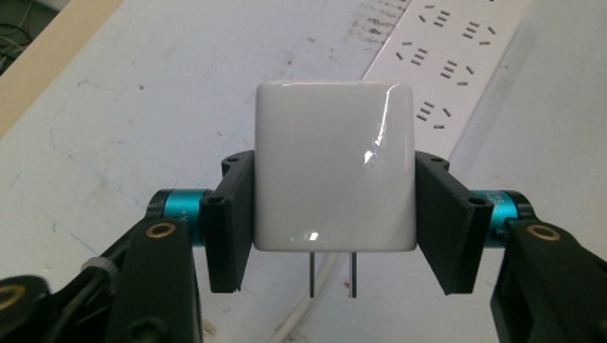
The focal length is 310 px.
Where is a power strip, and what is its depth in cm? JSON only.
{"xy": [451, 49], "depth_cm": 24.8}
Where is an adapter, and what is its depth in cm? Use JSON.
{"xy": [334, 175], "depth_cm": 9.2}
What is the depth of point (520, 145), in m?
0.247
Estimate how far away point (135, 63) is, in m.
0.315
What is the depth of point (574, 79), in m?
0.258
